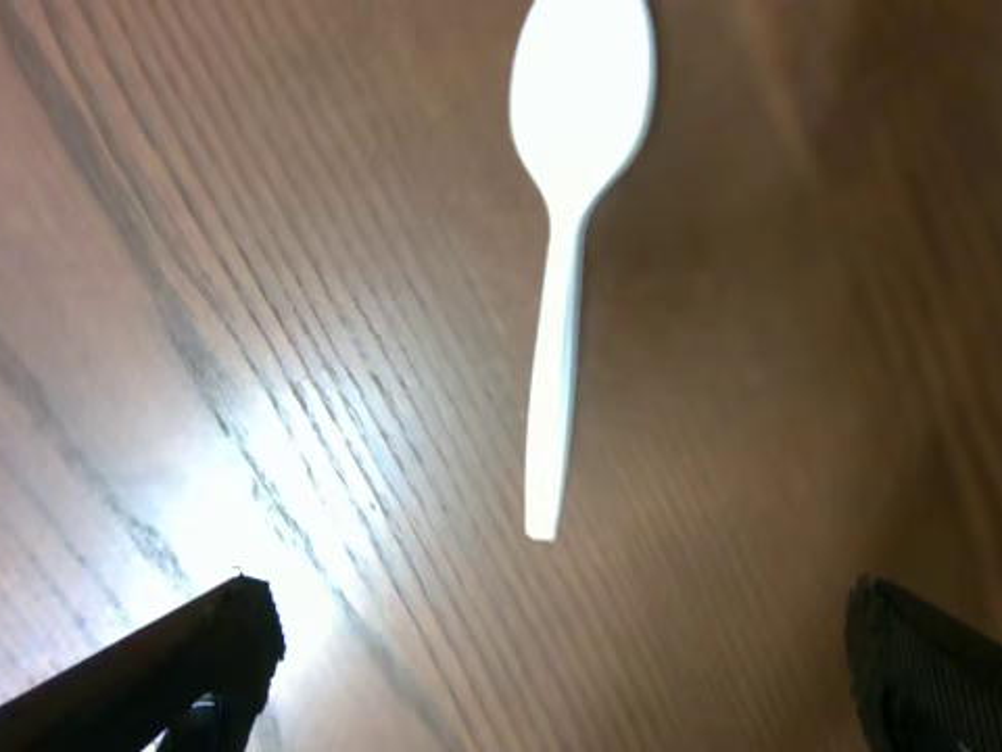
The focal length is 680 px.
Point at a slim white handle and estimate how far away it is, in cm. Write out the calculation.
Position in the image: (560, 295)
Opposite edges: (540, 540), (565, 221)
Size in the image = √((565 - 540)² + (540 - 221)²) = 320 px
True size ≈ 10.0 cm
Distance = focal length × true size / size in the image = 680 × 10.0 / 320 = 21.2 cm
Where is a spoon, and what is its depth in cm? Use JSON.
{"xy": [583, 65], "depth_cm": 19.4}
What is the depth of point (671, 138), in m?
0.200
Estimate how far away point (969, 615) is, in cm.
22.7
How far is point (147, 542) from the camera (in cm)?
21.5
